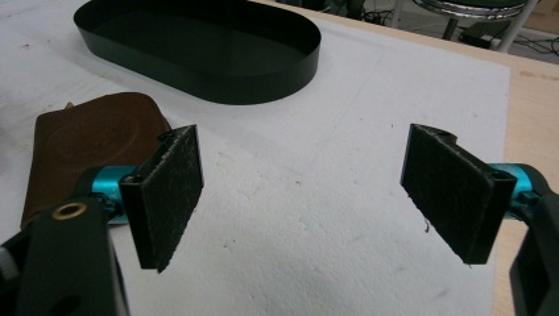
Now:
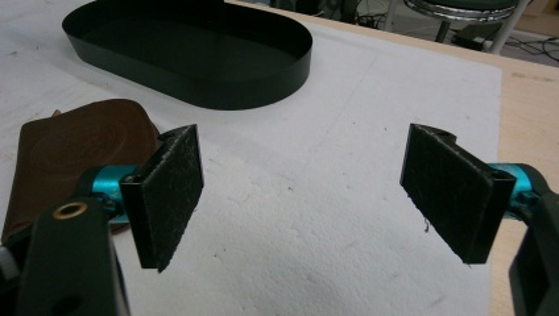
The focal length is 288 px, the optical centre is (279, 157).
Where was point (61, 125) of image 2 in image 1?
[74, 117]
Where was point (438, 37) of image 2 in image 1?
[445, 34]
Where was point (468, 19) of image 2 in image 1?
[476, 16]
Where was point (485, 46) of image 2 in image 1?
[493, 44]
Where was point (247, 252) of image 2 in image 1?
[256, 243]
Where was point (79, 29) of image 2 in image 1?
[90, 22]
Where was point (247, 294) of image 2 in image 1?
[256, 283]
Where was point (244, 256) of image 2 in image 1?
[253, 247]
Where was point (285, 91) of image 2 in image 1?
[293, 86]
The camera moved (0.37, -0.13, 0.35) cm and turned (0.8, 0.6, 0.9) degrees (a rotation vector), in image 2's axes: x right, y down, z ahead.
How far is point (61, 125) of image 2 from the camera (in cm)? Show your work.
Match in image 1: (74, 117)
Lens distortion: small
Without the rotation = (74, 117) rotated by (-0.8, -0.6, -0.9) degrees = (69, 124)
Disparity in x = 69 - 61 = 8 px, too small to triangulate
Estimated depth: about 19.6 cm
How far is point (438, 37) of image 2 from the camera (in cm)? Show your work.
Match in image 1: (445, 34)
Lens distortion: small
Without the rotation = (445, 34) rotated by (-0.8, -0.6, -0.9) degrees = (438, 37)
Disparity in x = 438 - 438 = 0 px, too small to triangulate
Estimated depth: about 98.9 cm
